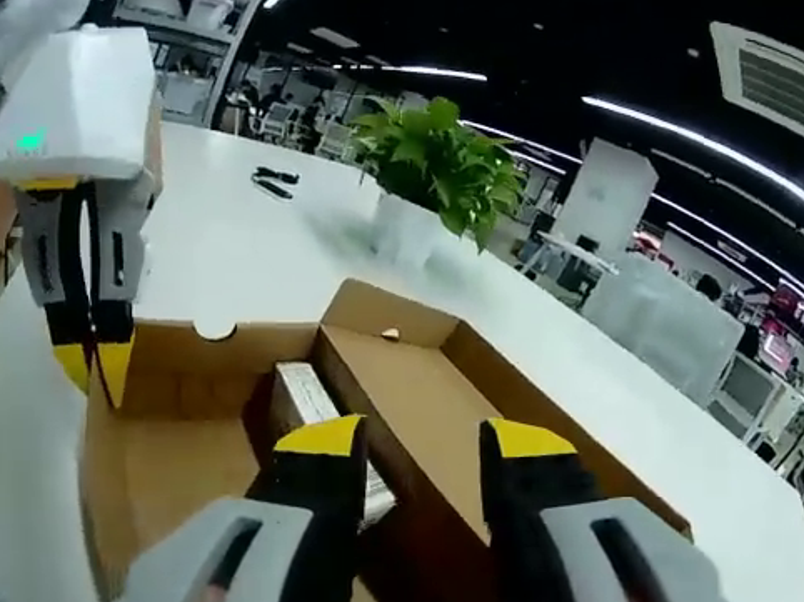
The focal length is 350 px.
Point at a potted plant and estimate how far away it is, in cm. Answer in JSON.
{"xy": [441, 172], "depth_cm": 61.2}
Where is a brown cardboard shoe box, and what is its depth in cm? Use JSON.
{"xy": [189, 436], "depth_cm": 18.8}
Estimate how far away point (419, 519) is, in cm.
14.5
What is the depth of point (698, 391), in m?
0.657
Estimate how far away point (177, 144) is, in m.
0.898
